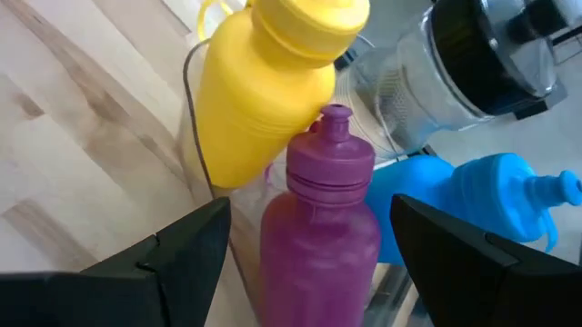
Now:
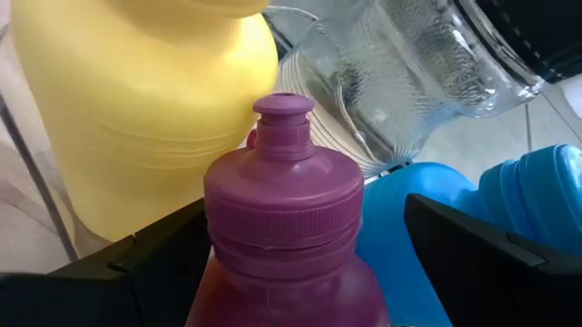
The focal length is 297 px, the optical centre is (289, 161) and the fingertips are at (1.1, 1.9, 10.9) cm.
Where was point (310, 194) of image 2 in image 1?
[344, 159]
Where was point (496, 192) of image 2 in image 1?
[460, 177]
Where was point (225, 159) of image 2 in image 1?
[299, 136]
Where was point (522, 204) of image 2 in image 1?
[472, 185]
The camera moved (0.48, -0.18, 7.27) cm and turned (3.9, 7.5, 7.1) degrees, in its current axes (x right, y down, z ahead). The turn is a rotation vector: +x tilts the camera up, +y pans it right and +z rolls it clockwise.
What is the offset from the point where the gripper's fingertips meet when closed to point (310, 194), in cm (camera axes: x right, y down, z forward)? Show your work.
Match in image 1: (344, 159)
Lens distortion: small
Without the rotation = (344, 159) rotated by (-3.9, -7.5, -7.1) degrees = (305, 175)
Parallax in y = 175 − 194 = -19 px
Pixels from centre = 175 − 161 = 14 px
Depth = (focal length × move down − pixels from centre × move ahead) / parallax = (297 × (-0.18) − 14 × 7.27) / (-19) = (-53.46 − 101.78) / (-19) = -155.24 / (-19) = 8.2 cm
Right of the camera = (x − centre x) × depth / focal length = (310 − 289) × 8.2 / 297 = 0.6 cm
Down from the camera = (y − centre y) × depth / focal length = (194 − 161) × 8.2 / 297 = 0.9 cm
Offset = (right, down, depth) − fingertips = (0.6, 0.9, 8.2) − (1.1, 1.9, 10.9) = (-0.5, -1.0, -2.7) cm
Between the fingers? no
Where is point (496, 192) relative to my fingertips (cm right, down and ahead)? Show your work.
Match in image 1: (460, 177)
Lens distortion: small
Without the rotation = (460, 177) rotated by (-3.9, -7.5, -7.1) degrees = (414, 178)
Parallax in x = 414 − 496 = -82 px
Pixels from centre = 414 − 289 = 125 px
Depth = (focal length × move right − pixels from centre × move ahead) / parallax = (297 × 0.48 − 125 × 7.27) / (-82) = (142.56 − 908.75) / (-82) = -766.19 / (-82) = 9.3 cm
Right of the camera = (x − centre x) × depth / focal length = (496 − 289) × 9.3 / 297 = 6.5 cm
Down from the camera = (y − centre y) × depth / focal length = (192 − 161) × 9.3 / 297 = 1.0 cm
Offset = (right, down, depth) − fingertips = (6.5, 1.0, 9.3) − (1.1, 1.9, 10.9) = (5.4, -0.9, -1.6) cm
Between the fingers? no
